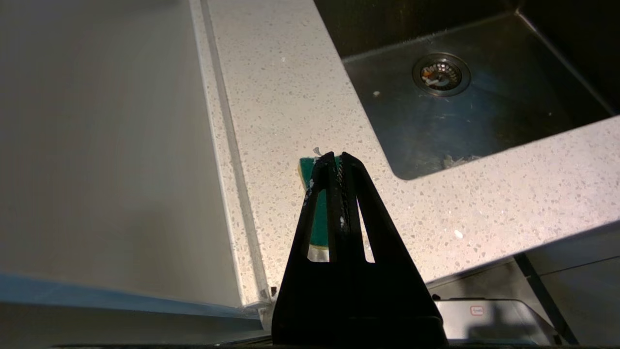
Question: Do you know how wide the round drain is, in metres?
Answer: 0.119

